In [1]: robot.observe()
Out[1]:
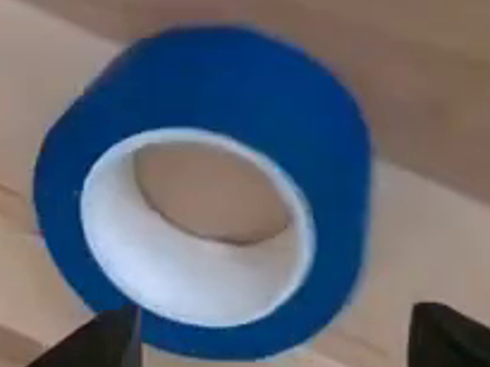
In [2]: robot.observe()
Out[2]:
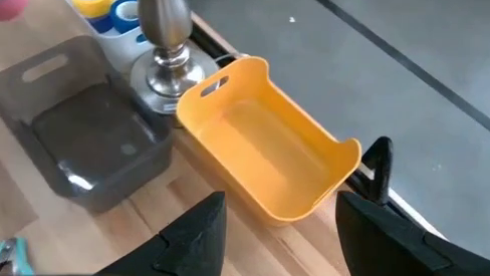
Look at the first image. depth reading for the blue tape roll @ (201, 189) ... 17 cm.
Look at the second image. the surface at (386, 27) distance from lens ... 193 cm.
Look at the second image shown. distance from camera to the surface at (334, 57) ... 177 cm.
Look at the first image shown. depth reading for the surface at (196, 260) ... 17 cm.
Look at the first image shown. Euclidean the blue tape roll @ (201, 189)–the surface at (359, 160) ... 4 cm.
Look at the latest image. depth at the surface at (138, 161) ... 35 cm.
